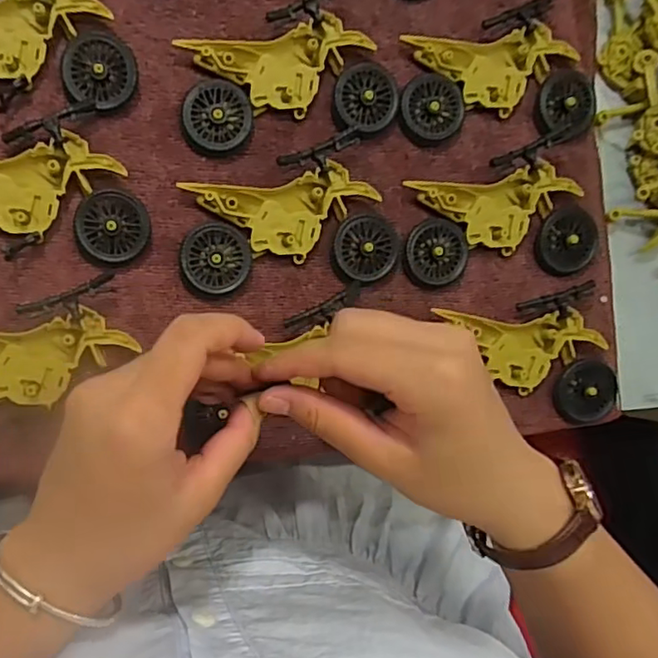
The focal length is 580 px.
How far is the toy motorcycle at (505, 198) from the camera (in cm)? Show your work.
Edges: (404, 186), (558, 136)
True size ≈ 9.3 cm
Apparent size = √((558 − 404)² + (186 − 136)²) = 162 px
Depth = focal length × true size / apparent size = 580 × 9.3 / 162 = 33.3 cm
